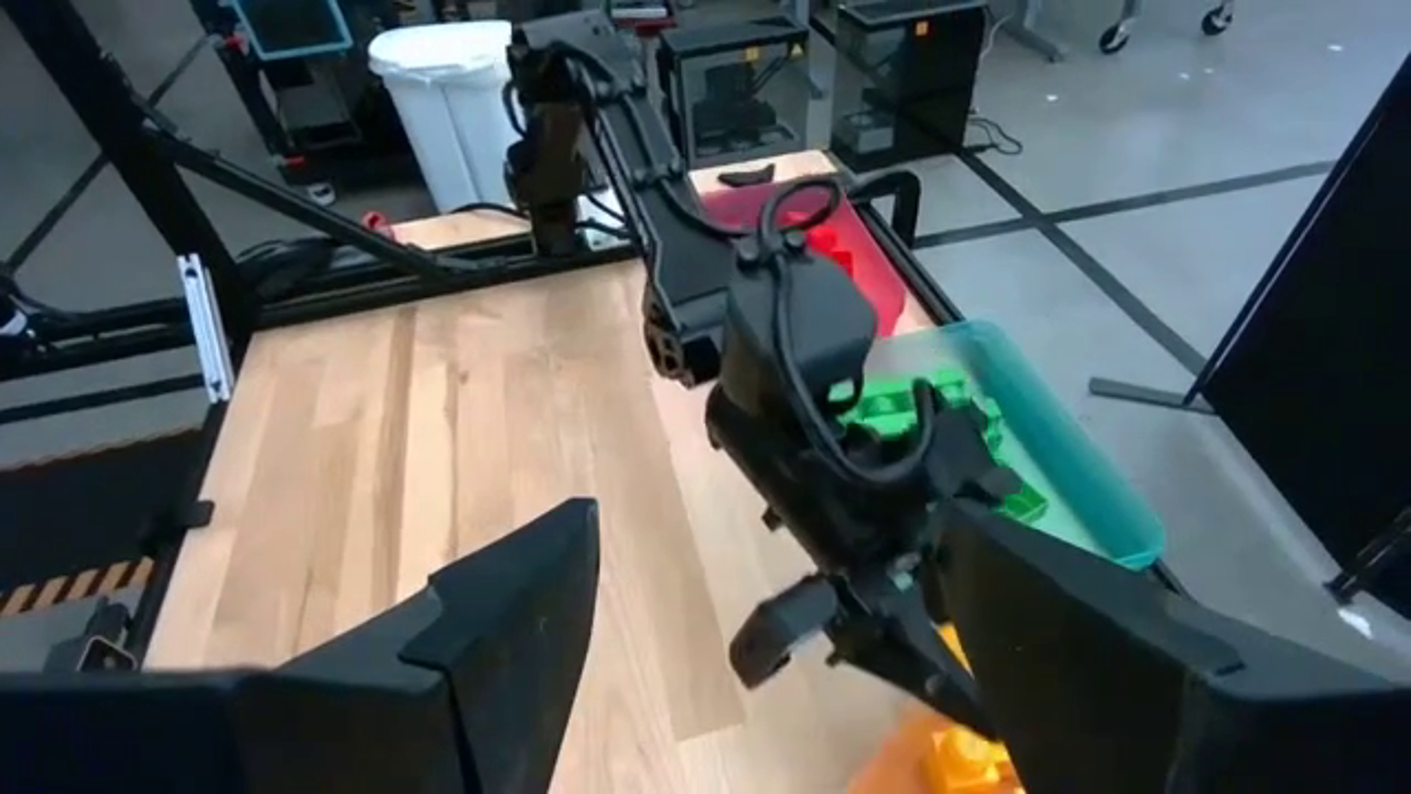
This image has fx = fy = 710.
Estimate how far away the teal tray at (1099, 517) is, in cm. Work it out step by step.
Real size: about 25.9 cm
Opposite edges: (913, 333), (1157, 557)
Apparent size = sqrt((1157 - 913)^2 + (557 - 333)^2) = 331 px
Depth = focal length * real size / apparent size = 710 * 25.9 / 331 = 55.6 cm
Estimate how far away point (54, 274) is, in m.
2.439
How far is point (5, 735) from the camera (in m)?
0.035
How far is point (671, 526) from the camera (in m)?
0.582
